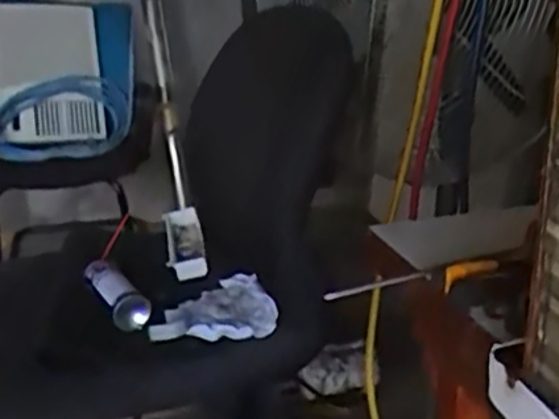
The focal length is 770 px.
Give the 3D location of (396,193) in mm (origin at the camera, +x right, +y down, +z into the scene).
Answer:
(182, -26, 1194)

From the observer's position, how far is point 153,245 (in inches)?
49.31

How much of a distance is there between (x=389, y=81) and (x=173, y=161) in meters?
1.298

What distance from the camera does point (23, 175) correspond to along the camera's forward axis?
2.237 metres

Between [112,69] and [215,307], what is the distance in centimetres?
152.8

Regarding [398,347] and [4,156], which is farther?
[4,156]

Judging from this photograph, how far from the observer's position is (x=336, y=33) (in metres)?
1.036

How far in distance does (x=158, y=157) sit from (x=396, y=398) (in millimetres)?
1027

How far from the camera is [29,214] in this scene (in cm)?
275.1

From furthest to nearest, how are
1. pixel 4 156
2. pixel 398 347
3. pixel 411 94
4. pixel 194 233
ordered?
pixel 4 156
pixel 398 347
pixel 194 233
pixel 411 94

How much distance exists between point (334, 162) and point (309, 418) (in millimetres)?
694

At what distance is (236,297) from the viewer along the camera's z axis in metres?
1.095

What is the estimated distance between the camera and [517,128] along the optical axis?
1.044 metres

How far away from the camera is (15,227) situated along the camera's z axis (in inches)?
107.44

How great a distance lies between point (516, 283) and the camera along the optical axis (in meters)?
0.618

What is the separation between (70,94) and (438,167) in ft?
5.306

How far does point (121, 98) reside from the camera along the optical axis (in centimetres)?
241.0

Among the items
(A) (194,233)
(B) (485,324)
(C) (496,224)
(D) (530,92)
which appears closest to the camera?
(B) (485,324)

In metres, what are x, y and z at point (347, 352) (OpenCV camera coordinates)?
(0.150, 0.316, 1.690)

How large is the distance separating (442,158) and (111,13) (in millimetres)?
1574

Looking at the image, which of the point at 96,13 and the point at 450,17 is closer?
the point at 450,17

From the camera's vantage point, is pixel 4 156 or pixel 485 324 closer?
pixel 485 324

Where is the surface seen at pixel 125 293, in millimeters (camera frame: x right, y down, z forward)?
(-210, 114, 1050)
